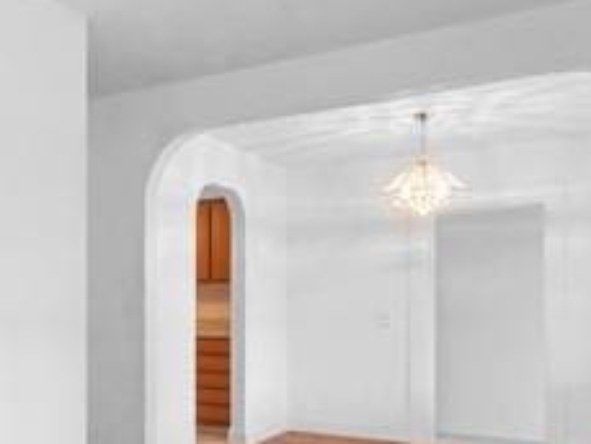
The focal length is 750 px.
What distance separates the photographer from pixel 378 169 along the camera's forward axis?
23.4 feet

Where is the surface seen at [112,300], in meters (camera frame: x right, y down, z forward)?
(-1.12, 0.48, 4.51)

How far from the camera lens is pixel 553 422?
648 cm

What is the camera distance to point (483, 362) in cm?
705

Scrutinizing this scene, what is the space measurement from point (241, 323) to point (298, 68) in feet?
9.14

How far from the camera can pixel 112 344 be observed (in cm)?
448

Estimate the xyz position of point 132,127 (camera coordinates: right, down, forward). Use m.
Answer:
(-1.00, -0.58, 4.62)

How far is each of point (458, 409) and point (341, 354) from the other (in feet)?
3.58

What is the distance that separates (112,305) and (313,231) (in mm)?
3093

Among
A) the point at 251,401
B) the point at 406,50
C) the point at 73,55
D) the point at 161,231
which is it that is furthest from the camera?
the point at 251,401

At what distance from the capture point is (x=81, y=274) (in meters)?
3.31

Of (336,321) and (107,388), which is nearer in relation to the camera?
(107,388)

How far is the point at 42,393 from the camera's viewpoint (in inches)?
117

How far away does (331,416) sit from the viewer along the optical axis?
7.07 meters

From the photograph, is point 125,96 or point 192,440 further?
point 192,440

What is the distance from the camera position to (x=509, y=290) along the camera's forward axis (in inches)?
279

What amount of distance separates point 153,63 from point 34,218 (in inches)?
55.9

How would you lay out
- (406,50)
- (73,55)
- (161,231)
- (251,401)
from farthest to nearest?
(251,401)
(161,231)
(406,50)
(73,55)

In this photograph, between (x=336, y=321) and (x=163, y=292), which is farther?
(x=336, y=321)

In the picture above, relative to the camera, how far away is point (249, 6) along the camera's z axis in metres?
3.48

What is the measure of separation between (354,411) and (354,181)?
2.07m

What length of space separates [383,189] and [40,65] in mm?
4241

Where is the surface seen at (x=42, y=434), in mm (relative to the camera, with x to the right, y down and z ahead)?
(-1050, 893, 2960)
